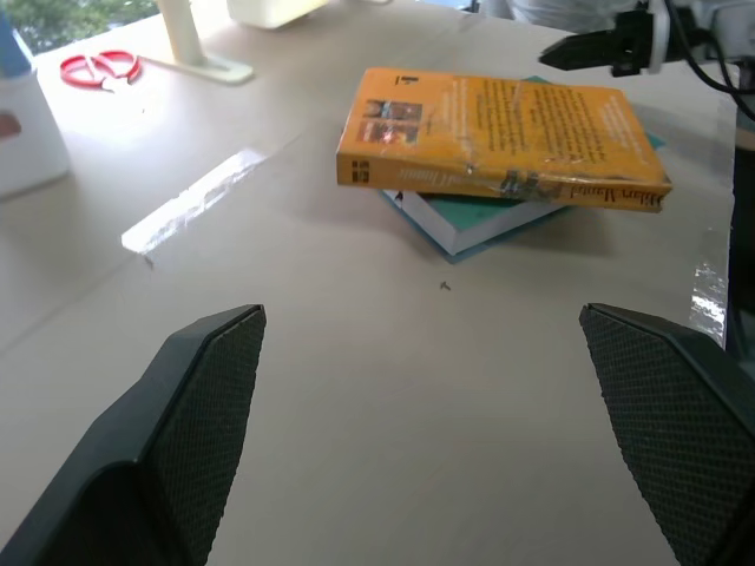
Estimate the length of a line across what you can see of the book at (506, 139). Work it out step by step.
Actual span ≈ 21.3 cm
Edges: (346, 125), (654, 152)
Span in the image = √((654 − 346)² + (152 − 125)²) = 309 px
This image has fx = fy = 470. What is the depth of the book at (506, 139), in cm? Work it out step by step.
Depth = focal length × actual span / span in the image = 470 × 21.3 / 309 = 32.4 cm
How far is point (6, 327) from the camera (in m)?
0.261
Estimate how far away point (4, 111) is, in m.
0.333
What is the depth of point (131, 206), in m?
0.341
